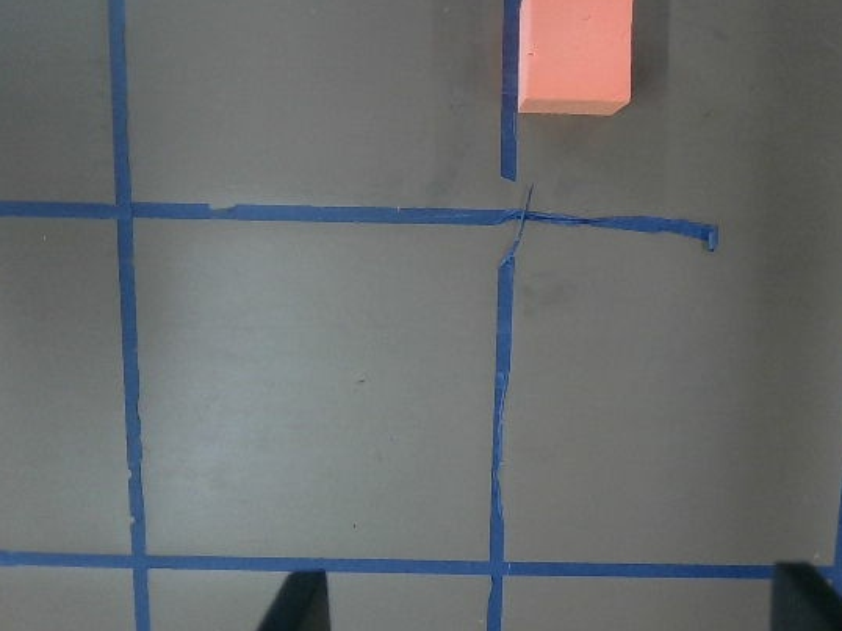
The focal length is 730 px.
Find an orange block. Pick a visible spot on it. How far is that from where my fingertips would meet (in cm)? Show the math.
Where the fingertips would meet: pixel (545, 583), depth ≈ 16.0 cm
Orange block: pixel (573, 22), depth ≈ 38.9 cm
Ahead = object depth − fingertip depth = 38.9 − 16.0 = 22.9 cm
Right of the fingertips ≈ 3.2 cm
Down from the fingertips ≈ -21.8 cm
Distance = √(ahead² + right² + down²) = √(22.9² + 3.2² + (-21.8)²) = 31.8 cm
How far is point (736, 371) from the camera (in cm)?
48.0
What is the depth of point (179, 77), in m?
0.45
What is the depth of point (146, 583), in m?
0.50
